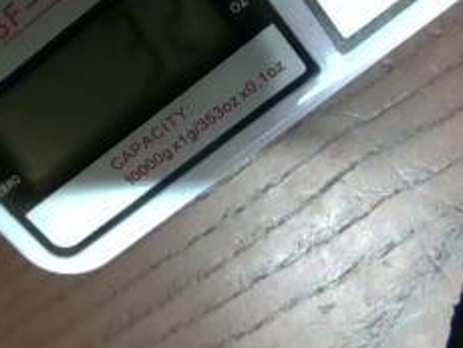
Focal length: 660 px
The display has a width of 2.1 cm.
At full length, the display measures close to 5.1 cm.
